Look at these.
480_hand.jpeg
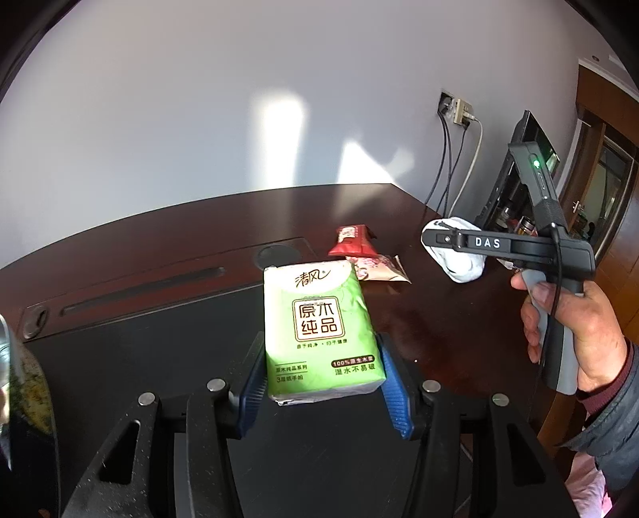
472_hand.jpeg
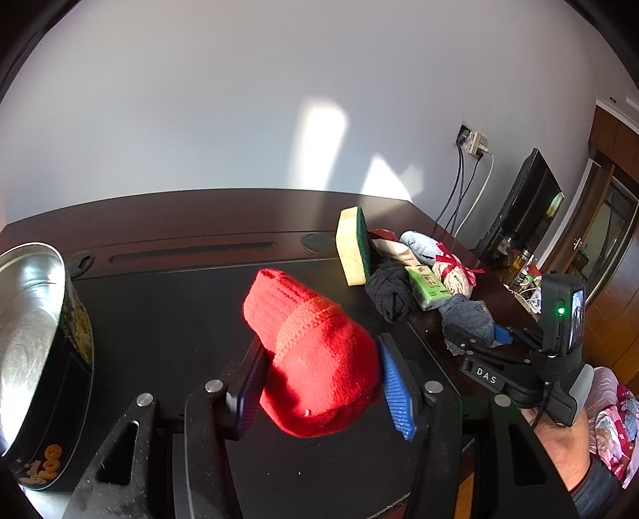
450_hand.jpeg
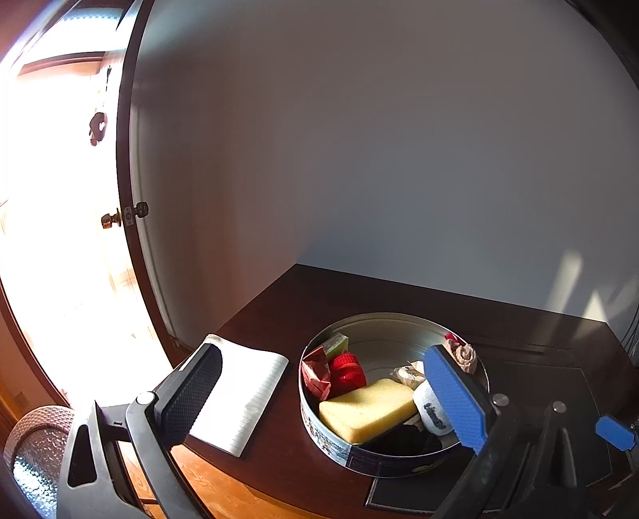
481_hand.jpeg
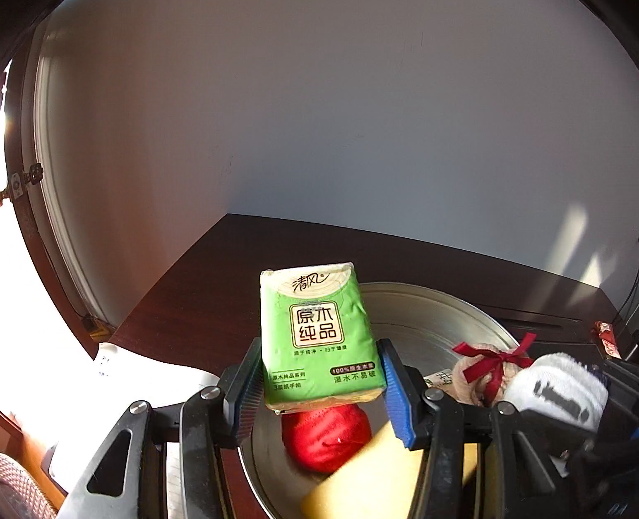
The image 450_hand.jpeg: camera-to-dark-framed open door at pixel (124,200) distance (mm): 499
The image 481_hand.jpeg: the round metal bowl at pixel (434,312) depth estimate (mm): 253
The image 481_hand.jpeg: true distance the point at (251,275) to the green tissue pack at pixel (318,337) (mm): 286
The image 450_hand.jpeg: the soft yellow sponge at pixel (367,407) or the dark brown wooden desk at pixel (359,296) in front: soft yellow sponge
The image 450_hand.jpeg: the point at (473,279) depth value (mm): 578
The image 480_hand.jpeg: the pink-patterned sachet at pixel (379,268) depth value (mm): 287
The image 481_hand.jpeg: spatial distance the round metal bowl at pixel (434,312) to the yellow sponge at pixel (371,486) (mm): 195
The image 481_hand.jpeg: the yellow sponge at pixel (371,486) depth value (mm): 99
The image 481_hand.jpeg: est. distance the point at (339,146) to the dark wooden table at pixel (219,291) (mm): 326
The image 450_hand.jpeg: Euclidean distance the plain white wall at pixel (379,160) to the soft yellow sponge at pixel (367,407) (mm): 542
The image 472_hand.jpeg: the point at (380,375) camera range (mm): 95
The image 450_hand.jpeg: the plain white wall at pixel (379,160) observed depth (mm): 554
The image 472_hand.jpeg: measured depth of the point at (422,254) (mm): 390
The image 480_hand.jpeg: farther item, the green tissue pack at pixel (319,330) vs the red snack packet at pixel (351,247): red snack packet
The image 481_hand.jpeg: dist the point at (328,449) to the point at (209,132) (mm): 555
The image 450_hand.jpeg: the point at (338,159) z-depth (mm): 591
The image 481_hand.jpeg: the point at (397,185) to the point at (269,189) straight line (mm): 256
